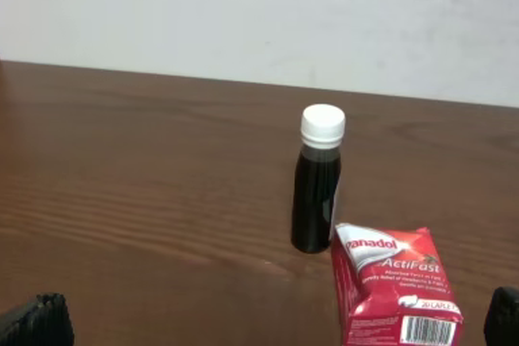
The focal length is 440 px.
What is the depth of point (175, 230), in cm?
36.7
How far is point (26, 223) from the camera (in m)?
0.370
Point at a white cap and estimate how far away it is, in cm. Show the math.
Location: (323, 120)
Endpoints: (323, 104), (323, 147)
Size in pixels = 147 − 104 = 43 px
Actual size ≈ 3.1 cm
Distance = focal length × actual size / size in pixels = 440 × 3.1 / 43 = 31.7 cm
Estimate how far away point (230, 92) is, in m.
0.607
